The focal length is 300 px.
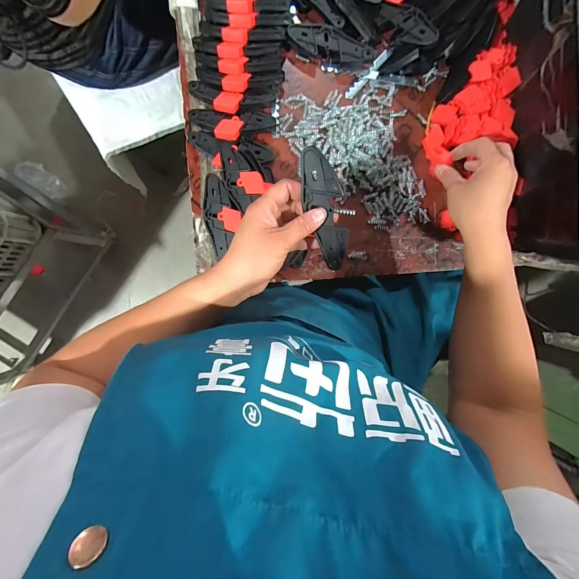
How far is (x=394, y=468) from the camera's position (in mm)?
178

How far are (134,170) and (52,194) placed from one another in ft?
1.063

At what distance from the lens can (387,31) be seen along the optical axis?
0.455m

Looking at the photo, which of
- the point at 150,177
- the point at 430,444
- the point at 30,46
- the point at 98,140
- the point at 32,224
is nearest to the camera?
the point at 430,444

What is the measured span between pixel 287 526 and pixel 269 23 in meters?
0.570

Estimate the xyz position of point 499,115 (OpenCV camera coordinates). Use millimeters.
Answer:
(317, -262, 451)

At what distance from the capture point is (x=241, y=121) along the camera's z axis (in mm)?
443

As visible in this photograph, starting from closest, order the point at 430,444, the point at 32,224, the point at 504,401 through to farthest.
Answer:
the point at 430,444 < the point at 504,401 < the point at 32,224

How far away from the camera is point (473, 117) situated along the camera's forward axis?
448mm

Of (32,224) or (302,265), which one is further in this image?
(32,224)

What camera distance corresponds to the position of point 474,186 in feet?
1.147

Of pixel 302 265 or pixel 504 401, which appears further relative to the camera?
pixel 302 265

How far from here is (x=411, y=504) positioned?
162mm

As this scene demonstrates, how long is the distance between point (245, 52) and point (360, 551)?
1.855 ft

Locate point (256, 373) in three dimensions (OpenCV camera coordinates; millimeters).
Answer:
(-21, 53, 188)

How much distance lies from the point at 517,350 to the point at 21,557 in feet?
1.359

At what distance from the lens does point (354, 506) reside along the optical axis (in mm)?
158

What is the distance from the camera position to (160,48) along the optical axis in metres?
0.614

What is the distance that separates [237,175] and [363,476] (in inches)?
14.78

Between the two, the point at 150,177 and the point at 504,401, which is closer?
the point at 504,401

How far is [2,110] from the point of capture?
1.119 metres

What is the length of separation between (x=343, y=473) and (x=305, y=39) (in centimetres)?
54.3

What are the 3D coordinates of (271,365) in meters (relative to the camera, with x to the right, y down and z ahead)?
(-0.012, 0.051, 0.198)
